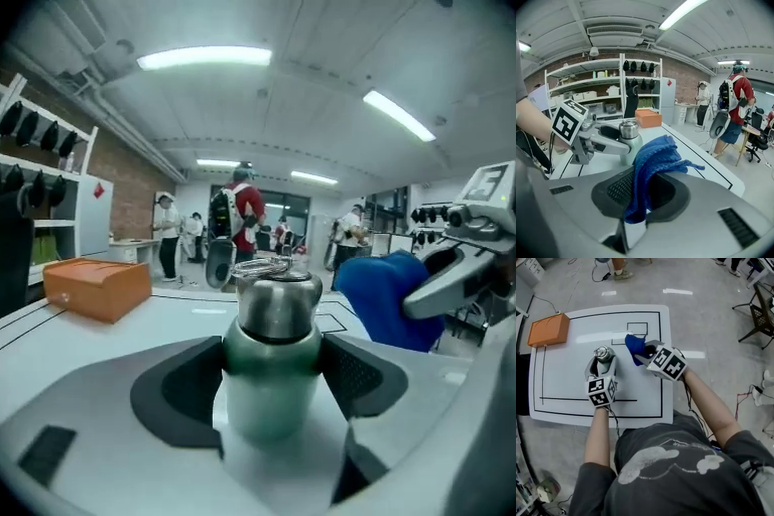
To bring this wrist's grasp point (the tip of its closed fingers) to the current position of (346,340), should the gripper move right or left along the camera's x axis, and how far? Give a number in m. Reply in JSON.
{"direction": "right", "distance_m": 0.040}

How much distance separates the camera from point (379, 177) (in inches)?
117.57

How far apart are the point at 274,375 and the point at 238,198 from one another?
4.581 ft

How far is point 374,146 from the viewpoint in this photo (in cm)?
199.2

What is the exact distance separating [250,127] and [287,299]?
3.252 meters

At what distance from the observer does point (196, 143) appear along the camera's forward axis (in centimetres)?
271.9

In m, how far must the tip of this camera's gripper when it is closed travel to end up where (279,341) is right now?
0.022

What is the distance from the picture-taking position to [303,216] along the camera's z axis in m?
4.992

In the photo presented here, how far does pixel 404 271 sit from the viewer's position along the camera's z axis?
109mm

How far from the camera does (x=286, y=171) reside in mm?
3967

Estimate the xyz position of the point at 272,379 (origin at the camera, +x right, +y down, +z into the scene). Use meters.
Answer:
(0.008, 0.080, 0.084)

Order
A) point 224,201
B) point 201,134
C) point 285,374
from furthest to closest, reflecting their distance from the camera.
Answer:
point 201,134 → point 224,201 → point 285,374

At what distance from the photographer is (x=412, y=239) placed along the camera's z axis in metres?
1.602

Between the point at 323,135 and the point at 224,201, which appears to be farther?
the point at 323,135

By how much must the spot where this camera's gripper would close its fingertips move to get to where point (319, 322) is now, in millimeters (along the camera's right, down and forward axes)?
(102, 75, 170)

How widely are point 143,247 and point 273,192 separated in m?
3.955

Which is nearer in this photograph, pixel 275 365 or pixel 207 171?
pixel 275 365

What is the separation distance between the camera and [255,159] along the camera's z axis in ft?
11.200

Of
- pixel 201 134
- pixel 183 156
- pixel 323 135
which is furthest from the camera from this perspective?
pixel 183 156

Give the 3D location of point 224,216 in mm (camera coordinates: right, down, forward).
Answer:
(-309, -378, 1354)

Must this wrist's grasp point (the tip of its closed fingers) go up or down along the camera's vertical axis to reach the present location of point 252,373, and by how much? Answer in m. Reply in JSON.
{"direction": "down", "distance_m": 0.021}

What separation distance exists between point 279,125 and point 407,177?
332.5 cm

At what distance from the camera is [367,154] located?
2.311m

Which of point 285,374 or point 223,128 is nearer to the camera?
point 285,374

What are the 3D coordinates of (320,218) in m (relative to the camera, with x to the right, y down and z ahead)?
(2.038, -1.317, 4.629)

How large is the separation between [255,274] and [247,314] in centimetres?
2.5

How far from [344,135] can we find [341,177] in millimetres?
1726
